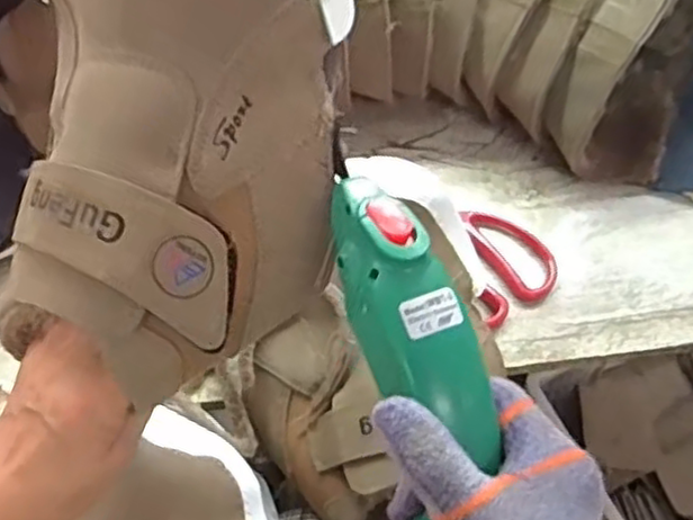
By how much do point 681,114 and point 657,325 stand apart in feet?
0.656

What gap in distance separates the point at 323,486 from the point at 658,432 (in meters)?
0.657

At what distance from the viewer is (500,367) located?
58.3cm

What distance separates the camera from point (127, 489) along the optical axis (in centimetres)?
41.6

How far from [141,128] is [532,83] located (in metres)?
0.412

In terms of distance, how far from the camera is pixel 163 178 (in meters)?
0.320

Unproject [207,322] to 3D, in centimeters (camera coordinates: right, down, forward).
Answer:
(-6.0, 2.8, 32.0)

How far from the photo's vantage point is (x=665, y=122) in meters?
0.698

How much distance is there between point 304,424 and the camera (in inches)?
20.63

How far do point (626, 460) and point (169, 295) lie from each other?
76.9cm

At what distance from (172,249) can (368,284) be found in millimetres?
82

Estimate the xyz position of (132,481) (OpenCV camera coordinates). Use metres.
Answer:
(-0.126, 0.130, 0.419)

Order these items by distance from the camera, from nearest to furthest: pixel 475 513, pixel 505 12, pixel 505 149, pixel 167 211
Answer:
pixel 475 513, pixel 167 211, pixel 505 12, pixel 505 149

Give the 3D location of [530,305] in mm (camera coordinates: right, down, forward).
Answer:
(143, 41, 621)

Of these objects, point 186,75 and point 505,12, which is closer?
point 186,75

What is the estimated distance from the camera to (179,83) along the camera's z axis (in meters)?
0.324

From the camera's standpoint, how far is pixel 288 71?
0.322 meters

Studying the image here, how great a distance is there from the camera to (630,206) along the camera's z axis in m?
0.690

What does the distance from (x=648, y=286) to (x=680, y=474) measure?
454mm

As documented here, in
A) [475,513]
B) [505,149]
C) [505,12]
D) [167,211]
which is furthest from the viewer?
[505,149]

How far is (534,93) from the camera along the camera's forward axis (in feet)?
2.140

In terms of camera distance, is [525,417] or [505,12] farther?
[505,12]

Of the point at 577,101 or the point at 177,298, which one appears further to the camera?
the point at 577,101
